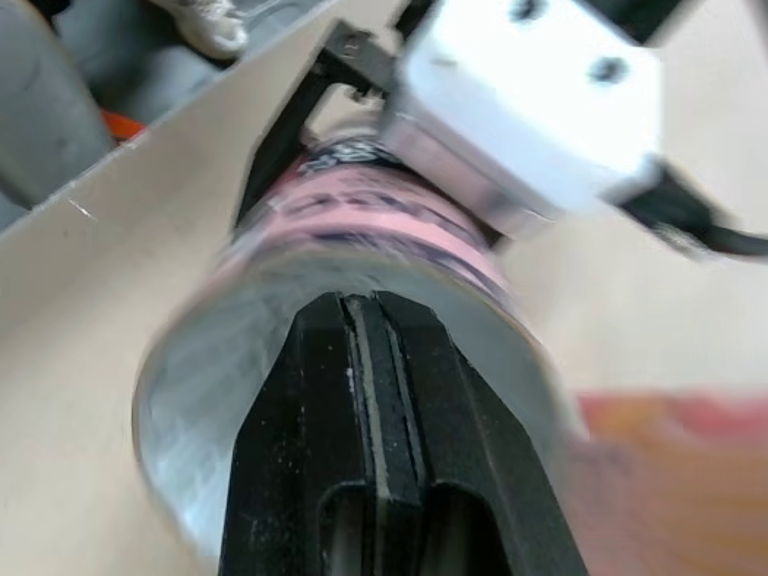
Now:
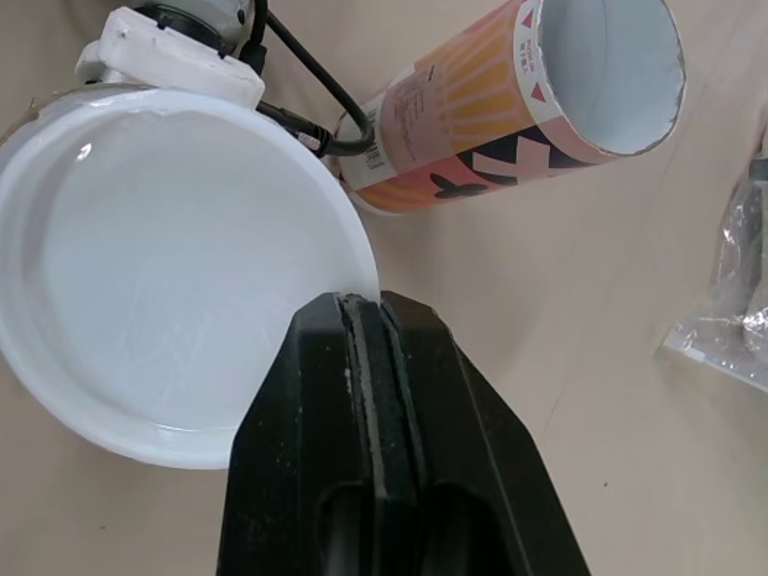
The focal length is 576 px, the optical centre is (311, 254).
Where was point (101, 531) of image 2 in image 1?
out of view
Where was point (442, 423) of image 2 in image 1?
on the gripper
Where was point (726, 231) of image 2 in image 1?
out of view
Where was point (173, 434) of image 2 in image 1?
out of view
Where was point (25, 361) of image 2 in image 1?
moved
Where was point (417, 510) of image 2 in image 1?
on the gripper
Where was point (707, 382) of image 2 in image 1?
out of view
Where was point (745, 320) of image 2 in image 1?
out of view
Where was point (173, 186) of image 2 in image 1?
out of view
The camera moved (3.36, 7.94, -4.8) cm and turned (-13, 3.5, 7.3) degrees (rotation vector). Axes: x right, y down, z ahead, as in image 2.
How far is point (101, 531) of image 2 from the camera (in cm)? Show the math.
Same point in image 1: out of view, so can't triangulate
Depth ≈ 24.2 cm
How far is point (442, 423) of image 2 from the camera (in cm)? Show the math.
Same point in image 1: it moves with the camera, so can't triangulate
Depth ≈ 6.2 cm
